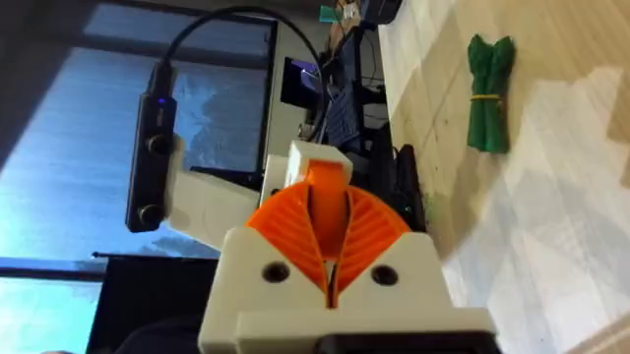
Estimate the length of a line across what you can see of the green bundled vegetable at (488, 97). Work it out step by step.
True size ≈ 8.7 cm
Opposite edges: (485, 151), (492, 45)
Apparent size = √((492 - 485)² + (151 - 45)²) = 106 px
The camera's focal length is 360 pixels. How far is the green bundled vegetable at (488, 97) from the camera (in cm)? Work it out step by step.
Distance from the camera = focal length × true size / apparent size = 360 × 8.7 / 106 = 29.5 cm
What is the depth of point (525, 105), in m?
0.274
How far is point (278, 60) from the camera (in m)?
2.426
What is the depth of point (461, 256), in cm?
34.7
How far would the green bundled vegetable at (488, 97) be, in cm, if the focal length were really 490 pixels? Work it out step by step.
Distance from the camera = focal length × true size / apparent size = 490 × 8.7 / 106 = 40.2 cm
